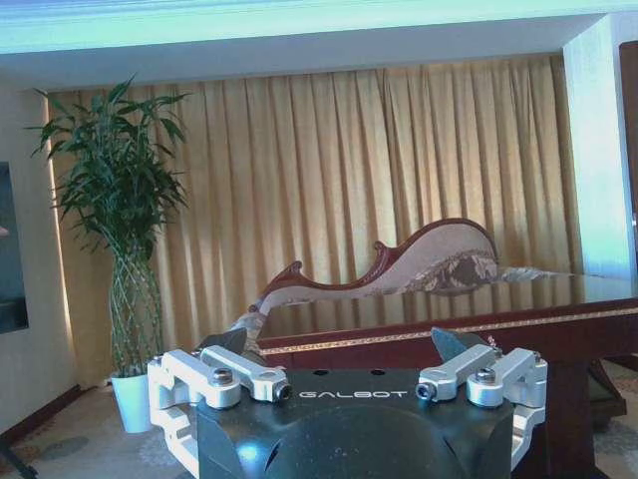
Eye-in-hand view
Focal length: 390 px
The estimated distance from the surface at column 104, row 366 to the desk at column 558, row 323 is 3.16 m.
From the viewpoint of this photo, the desk at column 558, row 323 is 1.04 m away.
The real-world distance between the surface at column 24, row 244 and the surface at column 236, row 108 is approximately 1.78 m.
